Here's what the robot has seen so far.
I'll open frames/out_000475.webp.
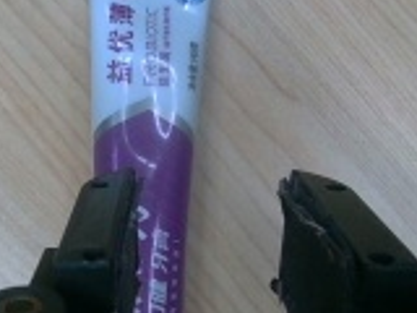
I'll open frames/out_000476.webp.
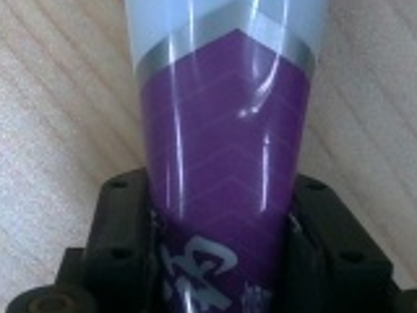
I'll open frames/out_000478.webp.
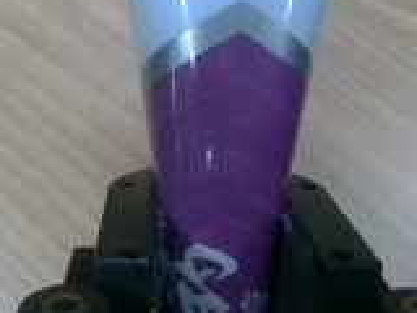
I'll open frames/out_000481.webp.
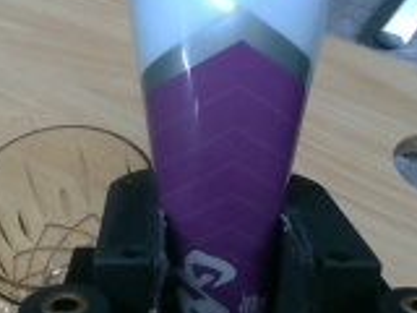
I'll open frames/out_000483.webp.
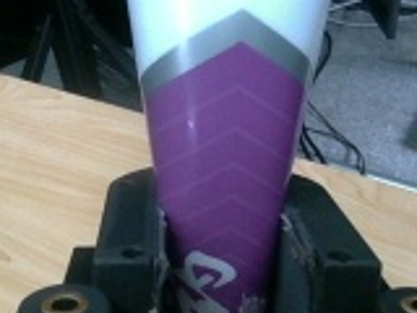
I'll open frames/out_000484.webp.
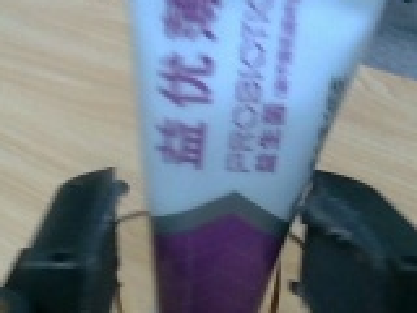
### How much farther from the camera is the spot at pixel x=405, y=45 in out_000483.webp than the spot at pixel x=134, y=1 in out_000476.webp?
1642 mm

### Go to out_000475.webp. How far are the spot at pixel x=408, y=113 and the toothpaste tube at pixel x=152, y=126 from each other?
99 mm

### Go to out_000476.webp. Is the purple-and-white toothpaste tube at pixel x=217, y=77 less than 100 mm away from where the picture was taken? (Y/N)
Y

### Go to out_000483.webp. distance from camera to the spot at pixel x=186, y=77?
78 mm

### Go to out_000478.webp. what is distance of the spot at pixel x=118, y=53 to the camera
193 mm

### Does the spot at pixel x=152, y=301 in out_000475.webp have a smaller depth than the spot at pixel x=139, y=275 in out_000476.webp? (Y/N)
N

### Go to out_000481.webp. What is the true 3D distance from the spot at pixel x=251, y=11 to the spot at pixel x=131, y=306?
42 mm

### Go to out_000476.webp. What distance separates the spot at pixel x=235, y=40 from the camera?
74 mm

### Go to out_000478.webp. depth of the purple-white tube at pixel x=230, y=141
81 mm

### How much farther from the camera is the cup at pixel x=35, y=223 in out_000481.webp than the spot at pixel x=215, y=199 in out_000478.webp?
182 mm

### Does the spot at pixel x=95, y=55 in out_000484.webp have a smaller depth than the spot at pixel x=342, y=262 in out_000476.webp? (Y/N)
N

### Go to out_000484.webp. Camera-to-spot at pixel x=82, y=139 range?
327 mm

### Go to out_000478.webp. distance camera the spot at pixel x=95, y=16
194 mm

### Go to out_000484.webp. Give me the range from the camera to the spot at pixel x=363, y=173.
306 mm

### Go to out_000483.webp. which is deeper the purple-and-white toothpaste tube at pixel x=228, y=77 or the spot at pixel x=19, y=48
the spot at pixel x=19, y=48

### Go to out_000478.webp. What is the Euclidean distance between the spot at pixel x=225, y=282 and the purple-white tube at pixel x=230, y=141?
22 mm

